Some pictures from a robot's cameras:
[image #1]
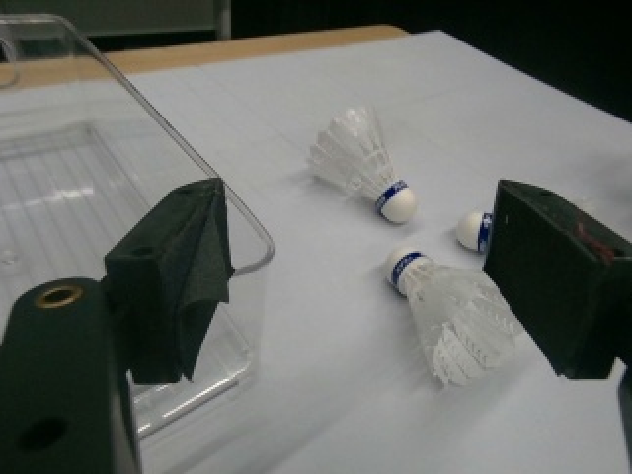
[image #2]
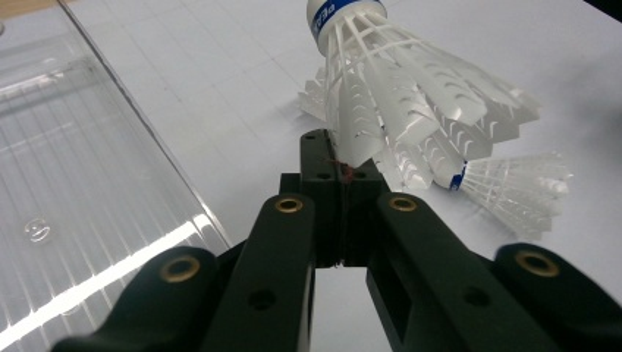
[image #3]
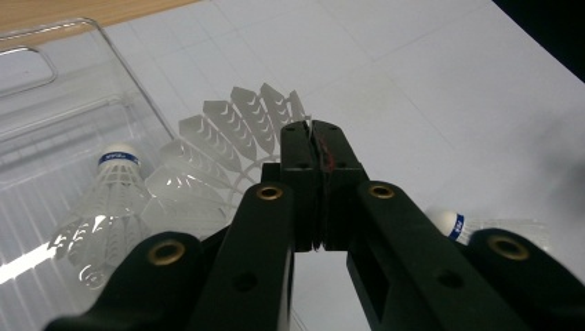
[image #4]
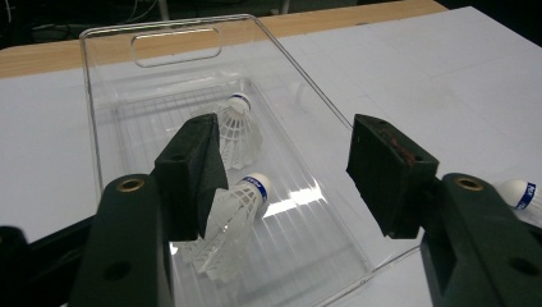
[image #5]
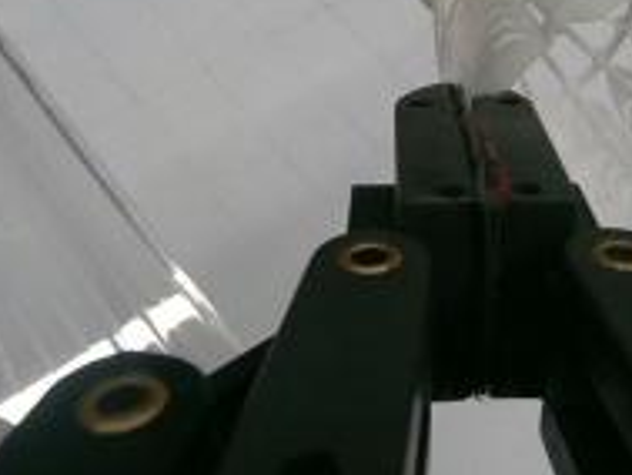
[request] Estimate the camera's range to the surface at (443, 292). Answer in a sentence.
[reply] The surface at (443, 292) sits about 87 millimetres away.
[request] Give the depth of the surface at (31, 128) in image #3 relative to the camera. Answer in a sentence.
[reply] It's about 220 millimetres away.
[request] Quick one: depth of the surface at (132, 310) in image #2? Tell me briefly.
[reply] Somewhere near 51 millimetres.
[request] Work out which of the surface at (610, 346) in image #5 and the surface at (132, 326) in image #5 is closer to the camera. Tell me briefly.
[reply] Should be the surface at (610, 346) in image #5.
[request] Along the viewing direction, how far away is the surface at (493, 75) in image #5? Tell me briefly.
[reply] Estimated at 118 millimetres.
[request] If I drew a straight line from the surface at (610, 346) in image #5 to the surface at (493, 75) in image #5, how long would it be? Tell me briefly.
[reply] Approximately 65 millimetres.
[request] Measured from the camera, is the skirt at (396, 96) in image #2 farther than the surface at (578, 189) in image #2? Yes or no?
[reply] No
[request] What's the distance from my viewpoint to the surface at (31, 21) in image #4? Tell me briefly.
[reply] Looks like 1403 millimetres.
